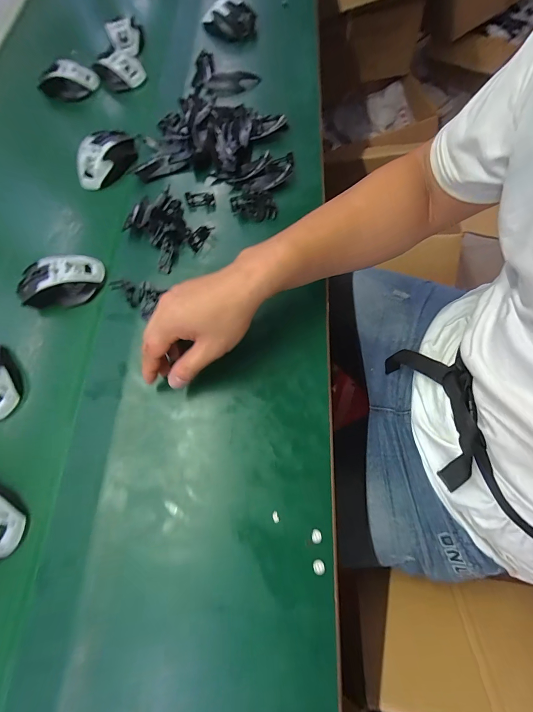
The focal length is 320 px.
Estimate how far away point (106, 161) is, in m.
0.497
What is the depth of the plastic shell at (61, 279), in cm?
43.4
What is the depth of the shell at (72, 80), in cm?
59.6
